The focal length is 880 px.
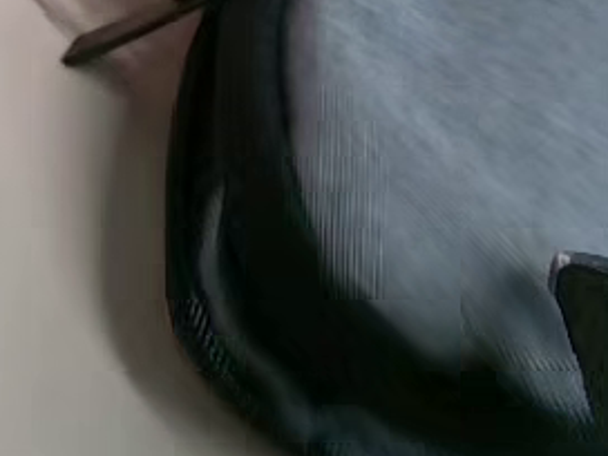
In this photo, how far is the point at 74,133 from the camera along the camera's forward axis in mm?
143

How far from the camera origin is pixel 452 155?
0.397ft

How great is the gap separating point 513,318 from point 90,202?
0.216 ft

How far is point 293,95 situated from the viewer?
0.368ft

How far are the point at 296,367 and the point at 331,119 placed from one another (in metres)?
0.031

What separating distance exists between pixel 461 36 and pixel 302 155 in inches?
1.58

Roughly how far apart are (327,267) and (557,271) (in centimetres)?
2.5

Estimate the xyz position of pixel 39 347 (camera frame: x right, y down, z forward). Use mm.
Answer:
(-37, 17, 121)

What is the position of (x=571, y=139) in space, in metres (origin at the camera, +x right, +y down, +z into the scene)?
(0.038, -0.013, 0.135)

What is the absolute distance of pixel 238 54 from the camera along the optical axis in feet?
0.379

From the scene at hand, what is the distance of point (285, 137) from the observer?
0.108 meters

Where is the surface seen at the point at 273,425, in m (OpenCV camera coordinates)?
(-0.004, 0.024, 0.109)

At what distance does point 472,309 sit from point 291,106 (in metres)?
0.033

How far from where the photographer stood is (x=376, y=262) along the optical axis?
4.22 inches

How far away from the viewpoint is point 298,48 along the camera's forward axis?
11.6 centimetres

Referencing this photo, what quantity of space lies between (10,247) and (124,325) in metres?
0.021

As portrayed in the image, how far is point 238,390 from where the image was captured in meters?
0.111

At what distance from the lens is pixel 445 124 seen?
0.405 feet
